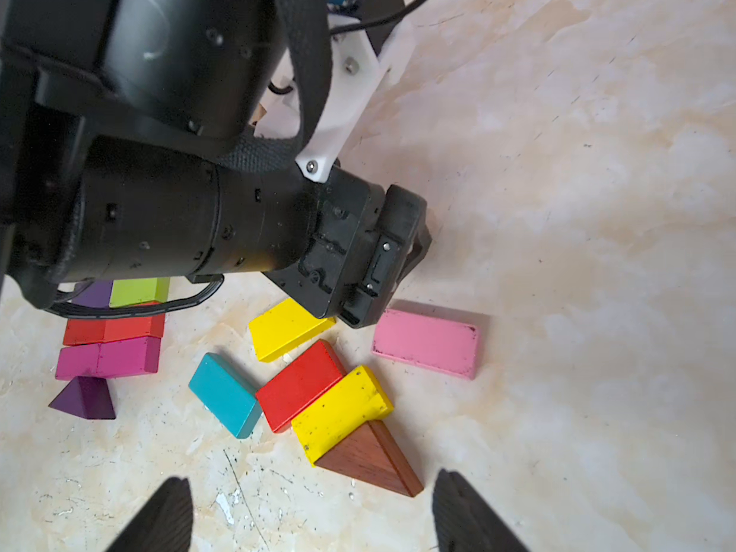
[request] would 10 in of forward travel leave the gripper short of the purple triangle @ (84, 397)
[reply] No.
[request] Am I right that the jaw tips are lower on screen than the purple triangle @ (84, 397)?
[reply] Yes.
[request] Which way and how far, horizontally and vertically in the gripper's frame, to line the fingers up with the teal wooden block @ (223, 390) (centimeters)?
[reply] Left by 6.6 cm, down by 12.0 cm.
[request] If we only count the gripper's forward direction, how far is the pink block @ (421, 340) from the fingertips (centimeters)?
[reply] 14.0 cm.
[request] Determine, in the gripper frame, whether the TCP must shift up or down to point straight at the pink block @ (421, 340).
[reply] Down.
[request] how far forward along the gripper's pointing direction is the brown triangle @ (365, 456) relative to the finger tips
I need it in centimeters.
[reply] 9.5 cm.
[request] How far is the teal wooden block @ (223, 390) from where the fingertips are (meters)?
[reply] 0.215 m.
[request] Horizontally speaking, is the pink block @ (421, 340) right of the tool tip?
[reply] Yes.
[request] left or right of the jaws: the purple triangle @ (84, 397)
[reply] Left.
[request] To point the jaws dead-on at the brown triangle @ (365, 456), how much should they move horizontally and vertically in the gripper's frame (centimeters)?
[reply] Right by 3.0 cm, down by 10.1 cm.
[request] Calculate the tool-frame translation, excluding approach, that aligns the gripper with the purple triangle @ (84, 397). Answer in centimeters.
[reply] Left by 19.6 cm, down by 15.8 cm.
